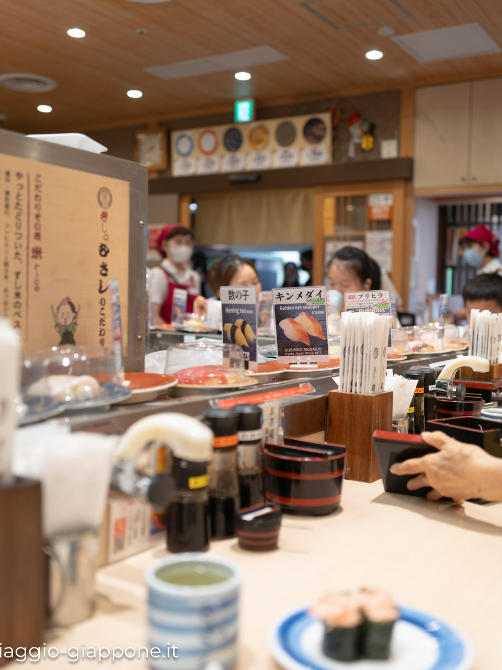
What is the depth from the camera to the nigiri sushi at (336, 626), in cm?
72.3
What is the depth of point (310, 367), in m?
1.814
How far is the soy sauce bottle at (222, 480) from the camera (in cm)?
110.6
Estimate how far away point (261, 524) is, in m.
1.046
